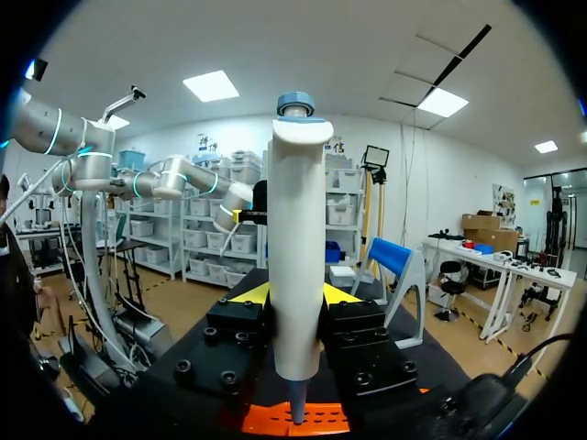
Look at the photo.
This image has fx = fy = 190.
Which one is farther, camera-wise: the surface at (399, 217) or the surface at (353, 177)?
surface at (399, 217)
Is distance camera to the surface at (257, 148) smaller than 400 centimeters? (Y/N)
Y.
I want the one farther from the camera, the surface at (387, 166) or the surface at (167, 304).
surface at (387, 166)
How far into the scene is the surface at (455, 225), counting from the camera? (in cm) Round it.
257
